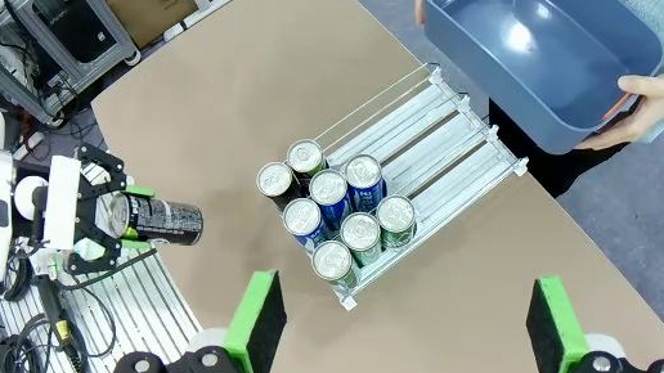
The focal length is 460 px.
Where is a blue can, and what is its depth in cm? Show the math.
Position in the image: (363, 170)
Endpoints: (350, 187), (383, 178)
Apparent size = sqrt((383 - 350)^2 + (187 - 178)^2) = 34 px
Actual size: about 4.5 cm
Distance from the camera = focal length * actual size / apparent size = 460 * 4.5 / 34 = 60.9 cm
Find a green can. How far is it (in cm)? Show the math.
Position in the image: (394, 212)
Endpoints: (379, 226), (414, 218)
Apparent size = sqrt((414 - 379)^2 + (226 - 218)^2) = 36 px
Actual size: about 4.7 cm
Distance from the camera = focal length * actual size / apparent size = 460 * 4.7 / 36 = 60.1 cm
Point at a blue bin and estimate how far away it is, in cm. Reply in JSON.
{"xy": [532, 28], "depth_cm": 62.7}
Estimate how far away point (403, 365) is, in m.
0.66
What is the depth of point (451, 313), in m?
0.69
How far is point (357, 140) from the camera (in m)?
0.80
